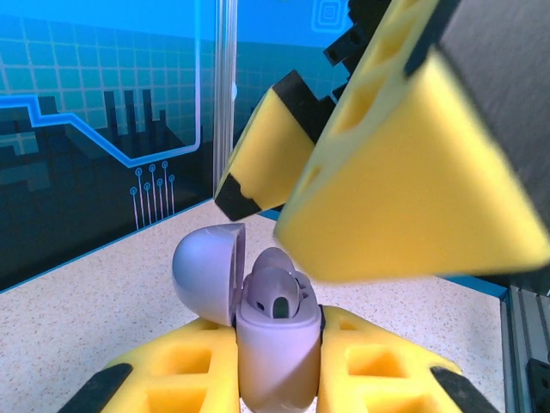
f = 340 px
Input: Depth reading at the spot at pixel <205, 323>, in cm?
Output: 7.8
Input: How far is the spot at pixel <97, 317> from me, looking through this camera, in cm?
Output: 50.1
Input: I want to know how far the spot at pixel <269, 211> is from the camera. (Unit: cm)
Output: 89.5
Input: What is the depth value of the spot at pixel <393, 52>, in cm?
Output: 5.9
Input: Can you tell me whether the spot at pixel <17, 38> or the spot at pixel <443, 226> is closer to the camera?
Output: spot at pixel <443, 226>
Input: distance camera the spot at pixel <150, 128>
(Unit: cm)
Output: 72.4
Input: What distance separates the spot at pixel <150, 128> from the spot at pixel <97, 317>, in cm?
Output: 40.2
